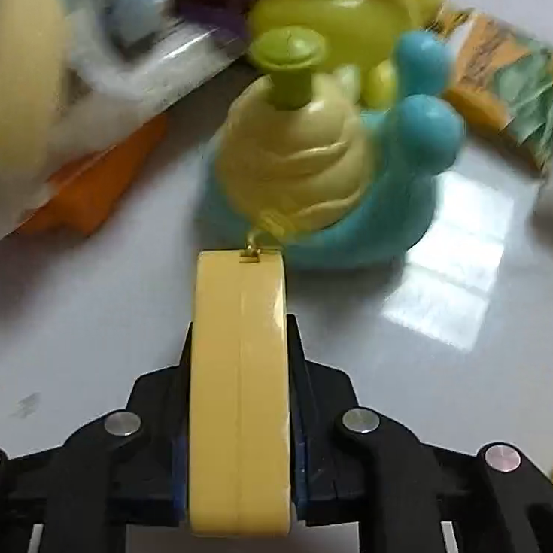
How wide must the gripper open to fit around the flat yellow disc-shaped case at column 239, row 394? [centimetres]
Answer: Looks like 1.8cm.
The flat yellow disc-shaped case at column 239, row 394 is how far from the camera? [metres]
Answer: Around 0.080m.
